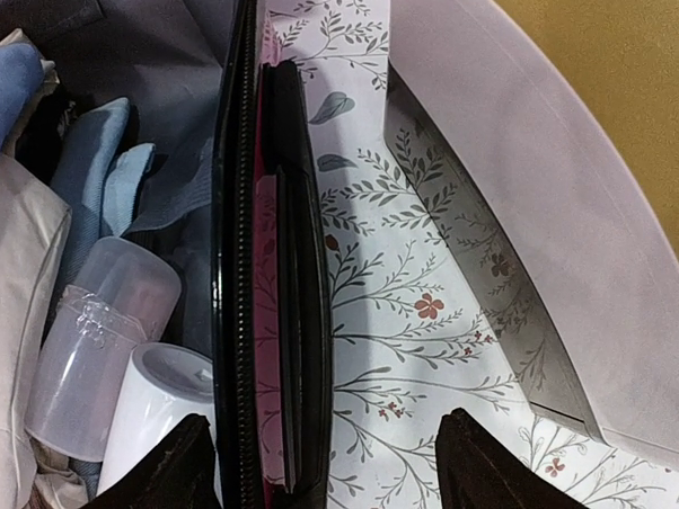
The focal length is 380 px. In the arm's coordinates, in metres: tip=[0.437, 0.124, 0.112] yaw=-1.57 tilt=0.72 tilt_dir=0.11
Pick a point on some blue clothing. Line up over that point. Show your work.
Blue clothing: at (6, 74)
Spot straight below the gripper: (333, 414)
Error right in the picture ≈ -0.152 m
Error up in the picture ≈ 0.139 m
Picture right, in the arm's axes = (cos(yaw), sin(yaw)) = (cos(-1.57), sin(-1.57)) = (0.001, -1.000)
Picture up, in the arm's axes = (-sin(yaw), cos(yaw)) = (1.000, 0.001)
Move = error right * picture right + error up * picture up = -0.152 * (0.001, -1.000) + 0.139 * (1.000, 0.001) = (0.139, 0.152) m
New position = tip + move = (0.437, 0.124) + (0.139, 0.152) = (0.576, 0.276) m
Distance to move = sqrt(0.139^2 + 0.152^2) = 0.206 m
Already lined up (within 0.02 m)? 0.206 >= 0.02, so no
